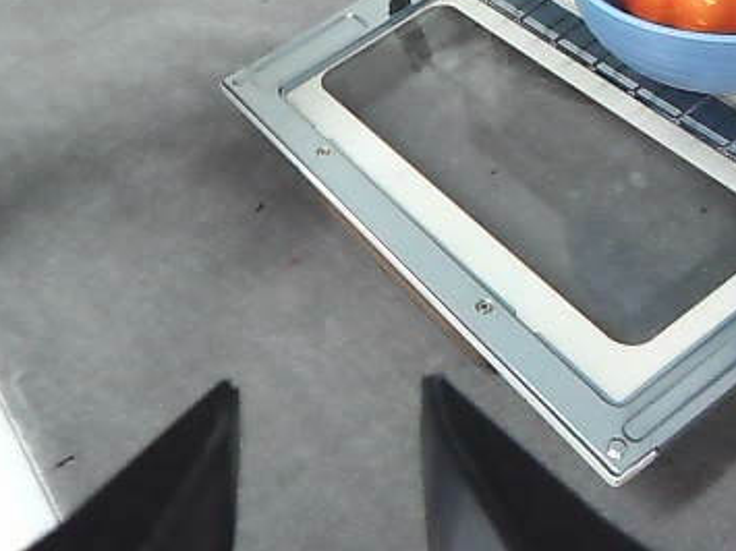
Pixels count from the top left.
The spot at (689, 264) — depth?
A) 19.7 cm
B) 199.0 cm
C) 42.6 cm
D) 92.1 cm
=> C
What is the distance between the camera and the spot at (596, 272)?
A) 11.2 cm
B) 5.7 cm
C) 43.2 cm
D) 22.0 cm
=> C
Estimate the distance from the camera to the spot at (720, 245).
A) 22.6 cm
B) 81.3 cm
C) 42.9 cm
D) 154.3 cm
=> C
